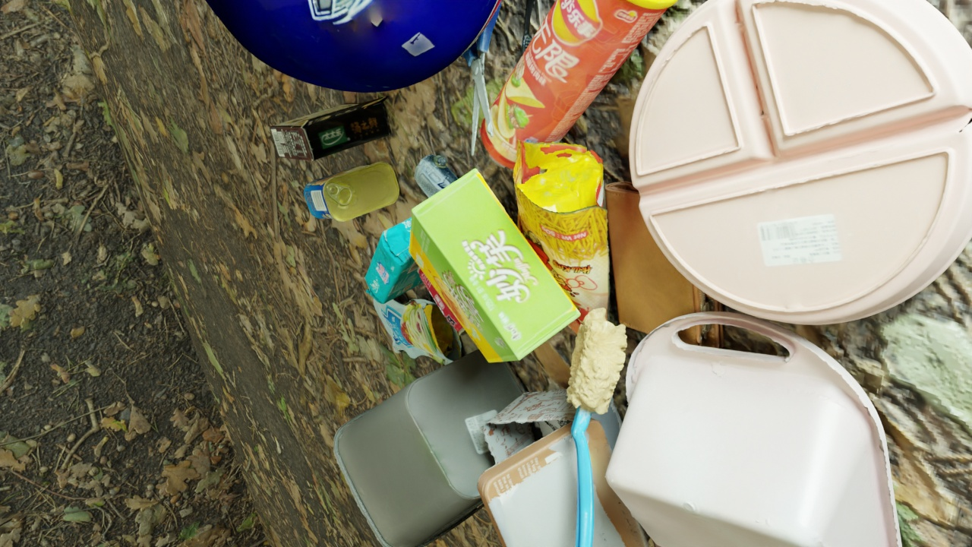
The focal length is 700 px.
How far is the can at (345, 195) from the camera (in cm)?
91.4
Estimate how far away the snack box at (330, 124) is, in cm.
86.5
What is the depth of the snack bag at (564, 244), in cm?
63.5
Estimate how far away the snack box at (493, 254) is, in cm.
67.8
